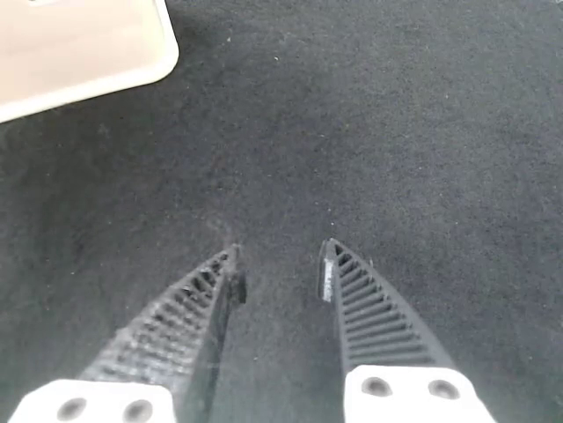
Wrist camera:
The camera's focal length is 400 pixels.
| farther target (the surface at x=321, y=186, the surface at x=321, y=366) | the surface at x=321, y=186 |
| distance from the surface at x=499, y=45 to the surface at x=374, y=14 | 6.9 centimetres |
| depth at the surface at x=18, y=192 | 19.2 centimetres |
